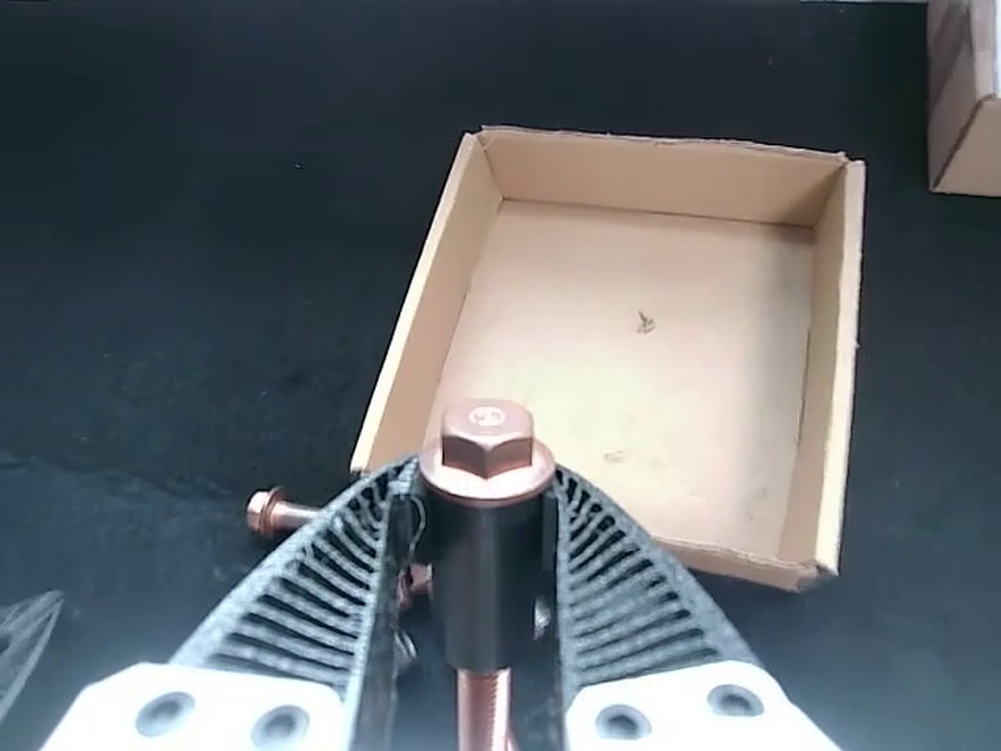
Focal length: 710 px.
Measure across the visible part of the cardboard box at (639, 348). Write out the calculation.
Physical size: about 15.6 cm
Endpoints: (399, 318), (853, 376)
Size in the image = sqrt((853 - 399)^2 + (376 - 318)^2) = 458 px
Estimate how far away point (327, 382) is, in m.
0.30
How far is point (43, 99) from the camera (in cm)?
41.6
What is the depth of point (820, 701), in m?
0.22
